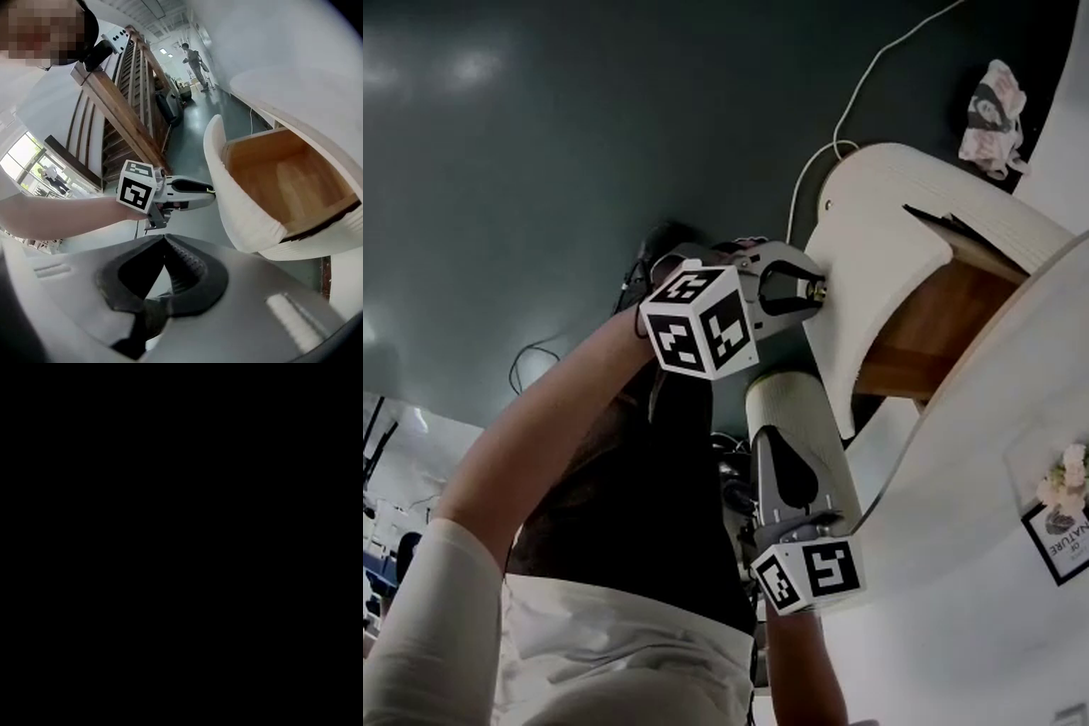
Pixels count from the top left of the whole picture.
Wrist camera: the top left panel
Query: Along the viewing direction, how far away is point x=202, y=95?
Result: Close to 280.8 centimeters.
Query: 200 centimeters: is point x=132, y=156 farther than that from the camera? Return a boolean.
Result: false
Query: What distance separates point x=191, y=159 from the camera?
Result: I'd say 129.7 centimeters.
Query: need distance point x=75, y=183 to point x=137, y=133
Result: About 210.0 centimeters apart.
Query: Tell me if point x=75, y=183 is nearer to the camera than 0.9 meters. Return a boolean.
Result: false
